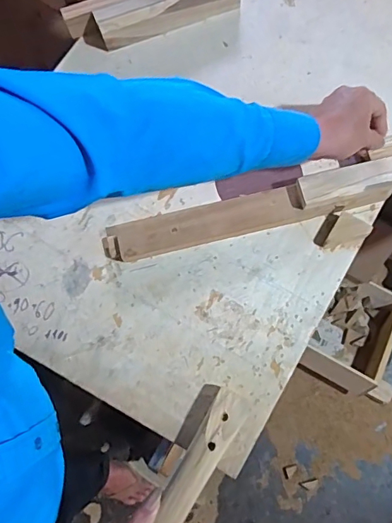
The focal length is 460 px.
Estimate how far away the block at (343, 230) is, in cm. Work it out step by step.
Opposite edges: (317, 231), (371, 231)
Physical span ≈ 7.3 cm
Apparent span = 371 − 317 = 54 px
Distance = focal length × physical span / apparent span = 460 × 7.3 / 54 = 62.2 cm
